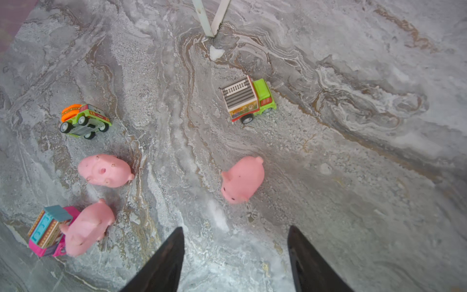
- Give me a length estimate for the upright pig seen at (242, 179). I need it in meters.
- Approximately 0.044 m.
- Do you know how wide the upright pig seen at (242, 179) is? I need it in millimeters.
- It's about 30 mm across.
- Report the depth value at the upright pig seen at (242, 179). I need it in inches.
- Depth: 5.8 in.
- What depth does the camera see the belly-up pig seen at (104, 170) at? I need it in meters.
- It's 0.177 m away.
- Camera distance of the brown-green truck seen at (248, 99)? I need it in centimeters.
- 14.7 cm or so.
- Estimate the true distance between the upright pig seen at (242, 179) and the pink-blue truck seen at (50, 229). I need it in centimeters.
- It's about 19.9 cm.
